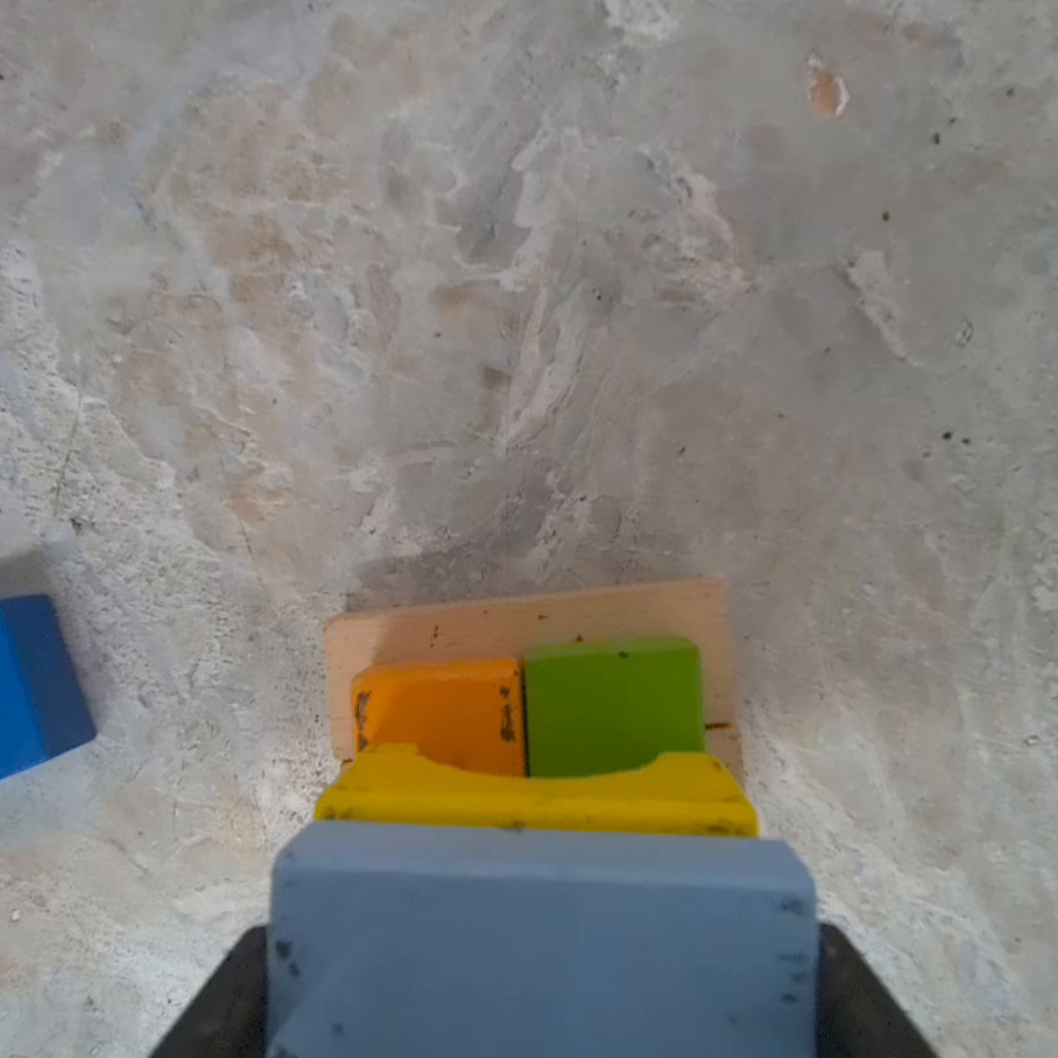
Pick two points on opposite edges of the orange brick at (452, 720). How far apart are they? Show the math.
Real size ≈ 2.8 cm
Edges: (355, 726), (522, 716)
Size in pixels = sqrt((522 - 355)^2 + (726 - 716)^2) = 167 px
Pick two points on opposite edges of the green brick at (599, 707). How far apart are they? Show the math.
Real size ≈ 2.9 cm
Edges: (524, 712), (702, 702)
Size in pixels = sqrt((702 - 524)^2 + (712 - 702)^2) = 178 px
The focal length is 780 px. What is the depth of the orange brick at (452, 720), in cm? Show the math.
Depth = focal length * real size / size in pixels = 780 * 2.8 / 167 = 13.1 cm
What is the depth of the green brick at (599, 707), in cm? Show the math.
Depth = focal length * real size / size in pixels = 780 * 2.9 / 178 = 12.7 cm
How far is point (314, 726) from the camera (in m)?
0.161
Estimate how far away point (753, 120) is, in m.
0.161
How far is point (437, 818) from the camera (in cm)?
10.6
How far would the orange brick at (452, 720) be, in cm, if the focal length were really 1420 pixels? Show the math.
Depth = focal length * real size / size in pixels = 1420 * 2.8 / 167 = 23.8 cm
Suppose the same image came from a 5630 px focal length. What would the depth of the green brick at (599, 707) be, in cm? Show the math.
Depth = focal length * real size / size in pixels = 5630 * 2.9 / 178 = 91.7 cm
